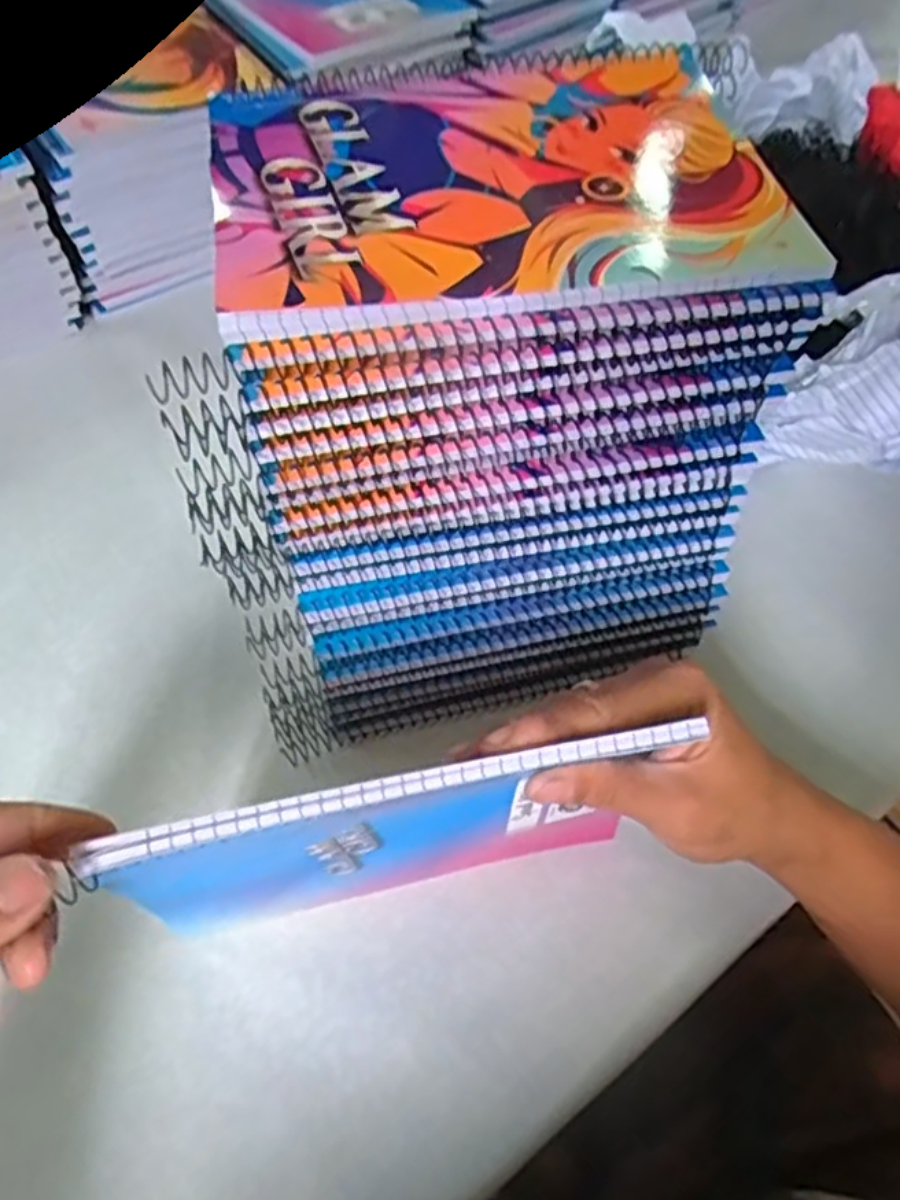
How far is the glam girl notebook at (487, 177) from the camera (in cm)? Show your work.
Endpoints: (215, 283), (832, 255)
Actual size ≈ 22.3 cm
Apparent size = √((832 - 215)² + (283 - 255)²) = 618 px
Focal length ≈ 830 px
Distance = focal length × actual size / apparent size = 830 × 22.3 / 618 = 29.9 cm
